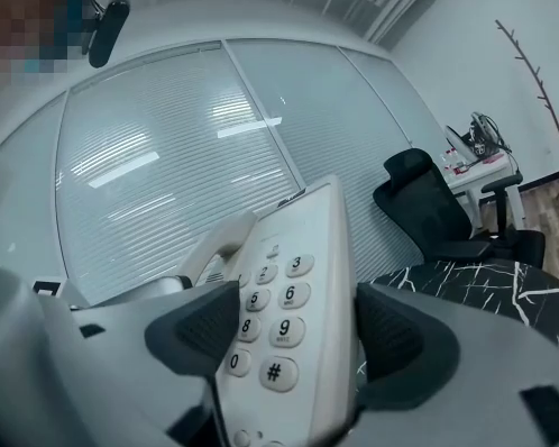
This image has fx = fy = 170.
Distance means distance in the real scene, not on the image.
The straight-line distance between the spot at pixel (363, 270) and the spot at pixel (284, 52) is 151.5cm.
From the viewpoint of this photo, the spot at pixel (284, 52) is 86.5cm away.
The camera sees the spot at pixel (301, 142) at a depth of 77.7cm.
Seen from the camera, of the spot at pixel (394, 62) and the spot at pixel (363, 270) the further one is the spot at pixel (394, 62).
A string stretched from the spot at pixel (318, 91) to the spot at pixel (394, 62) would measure 182.7cm.
